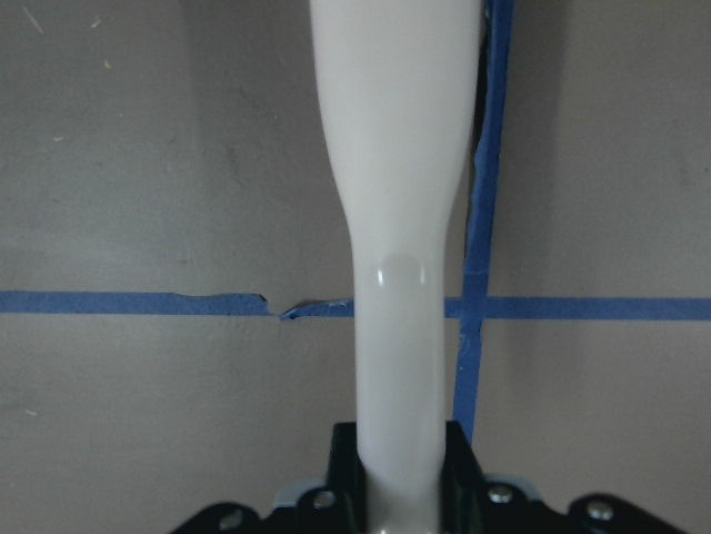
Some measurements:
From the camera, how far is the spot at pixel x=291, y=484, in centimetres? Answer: 24.7 cm
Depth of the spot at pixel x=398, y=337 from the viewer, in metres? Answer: 0.129 m
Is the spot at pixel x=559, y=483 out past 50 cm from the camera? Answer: No
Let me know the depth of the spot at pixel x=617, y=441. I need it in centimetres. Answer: 23.0 cm
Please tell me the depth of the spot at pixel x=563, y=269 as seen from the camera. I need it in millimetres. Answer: 200 mm
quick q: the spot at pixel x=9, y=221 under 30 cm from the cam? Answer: Yes
